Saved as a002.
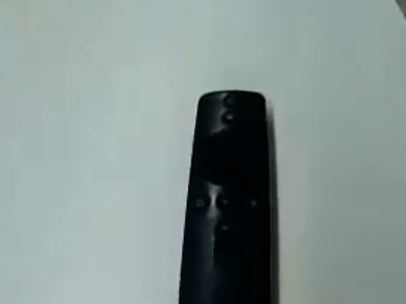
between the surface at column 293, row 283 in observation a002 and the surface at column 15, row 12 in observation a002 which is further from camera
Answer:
The surface at column 15, row 12 in observation a002.
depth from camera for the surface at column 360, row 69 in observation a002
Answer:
8.3 inches.
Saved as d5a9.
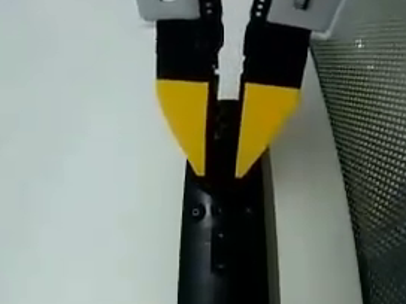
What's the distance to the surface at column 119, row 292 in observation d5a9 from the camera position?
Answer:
5.9 inches.
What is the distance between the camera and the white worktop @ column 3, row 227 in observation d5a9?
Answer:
6.8 inches.
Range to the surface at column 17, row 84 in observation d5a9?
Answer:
9.8 inches.
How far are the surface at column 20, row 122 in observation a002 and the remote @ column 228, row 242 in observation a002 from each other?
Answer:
7.2 inches.
